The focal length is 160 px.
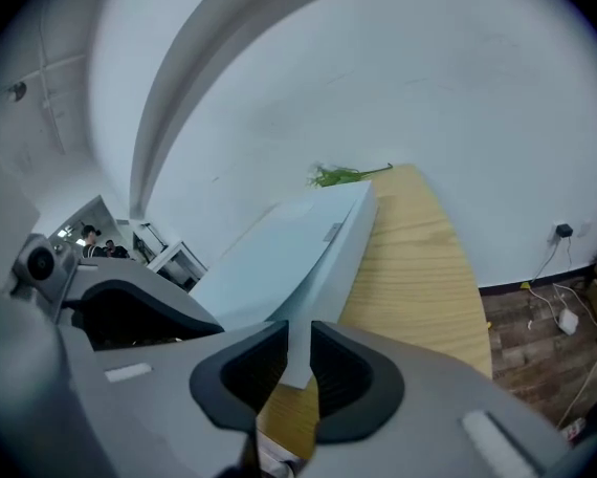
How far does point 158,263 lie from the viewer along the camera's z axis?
1.380 m

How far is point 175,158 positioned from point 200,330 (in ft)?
4.006

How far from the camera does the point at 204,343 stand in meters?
0.065

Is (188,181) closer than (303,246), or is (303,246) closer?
(303,246)

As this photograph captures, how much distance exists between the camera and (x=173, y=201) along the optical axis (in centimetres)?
117.7

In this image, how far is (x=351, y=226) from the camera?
7.11 inches

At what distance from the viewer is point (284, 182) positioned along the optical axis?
2.173 ft

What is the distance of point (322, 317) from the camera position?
136 millimetres

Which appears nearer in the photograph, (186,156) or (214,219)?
(186,156)

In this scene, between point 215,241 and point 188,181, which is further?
point 215,241

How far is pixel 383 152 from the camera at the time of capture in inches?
17.30

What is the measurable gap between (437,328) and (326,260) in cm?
12.3

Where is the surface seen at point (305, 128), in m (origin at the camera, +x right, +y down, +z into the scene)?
(0.022, -0.385, 0.493)

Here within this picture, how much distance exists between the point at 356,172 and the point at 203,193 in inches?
36.33

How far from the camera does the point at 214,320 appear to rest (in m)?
0.090

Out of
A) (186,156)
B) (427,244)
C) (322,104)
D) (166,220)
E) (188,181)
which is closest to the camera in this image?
(427,244)

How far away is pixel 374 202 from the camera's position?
265mm

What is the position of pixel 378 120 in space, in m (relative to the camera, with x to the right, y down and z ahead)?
(0.238, -0.362, 0.387)

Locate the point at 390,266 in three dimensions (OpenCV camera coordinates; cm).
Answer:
(11.5, 3.4, 17.9)

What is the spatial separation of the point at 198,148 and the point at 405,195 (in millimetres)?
965

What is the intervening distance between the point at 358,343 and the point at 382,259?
0.153m

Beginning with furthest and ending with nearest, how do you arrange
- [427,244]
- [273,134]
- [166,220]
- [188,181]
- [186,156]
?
[166,220]
[188,181]
[186,156]
[273,134]
[427,244]

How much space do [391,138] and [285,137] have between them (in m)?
0.365
